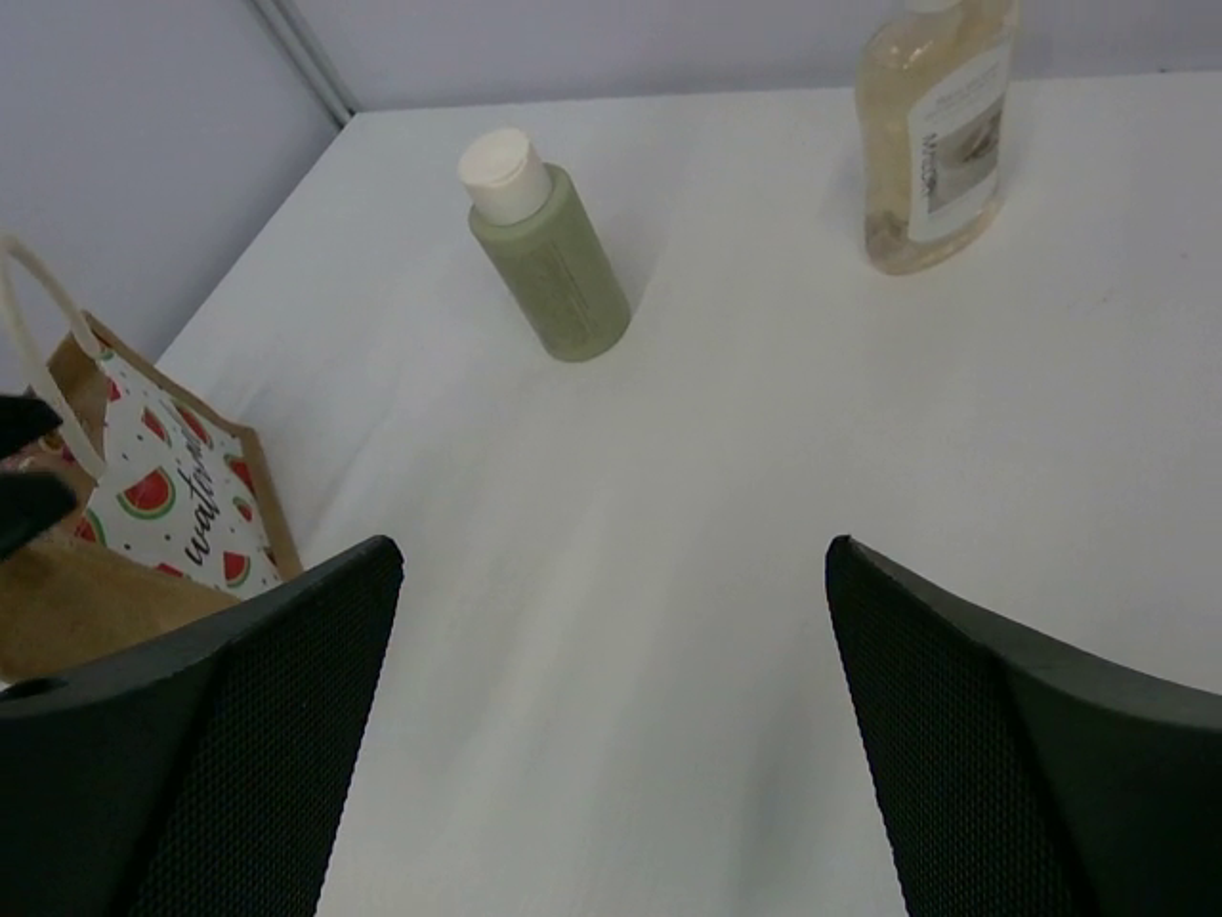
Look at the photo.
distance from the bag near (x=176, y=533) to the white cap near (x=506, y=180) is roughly 281mm
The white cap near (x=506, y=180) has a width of 46mm.
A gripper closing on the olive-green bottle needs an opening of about 65mm.
